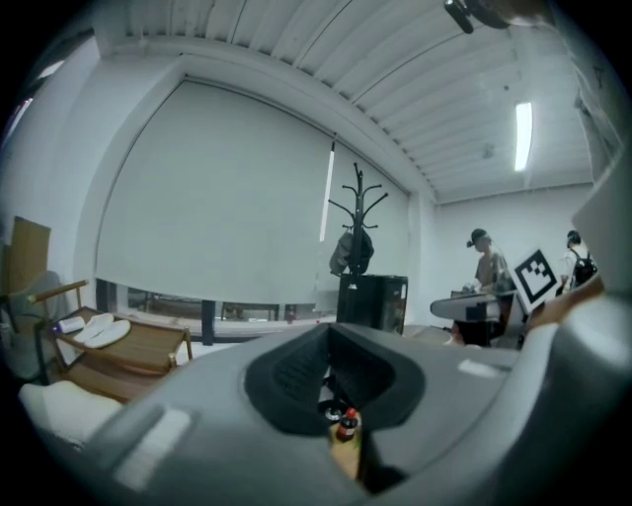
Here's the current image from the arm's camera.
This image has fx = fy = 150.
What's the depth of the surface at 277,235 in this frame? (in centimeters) 110.0 cm
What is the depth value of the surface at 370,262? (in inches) 64.2 in
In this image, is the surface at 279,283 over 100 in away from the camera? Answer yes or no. No
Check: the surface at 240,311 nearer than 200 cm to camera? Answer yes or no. Yes
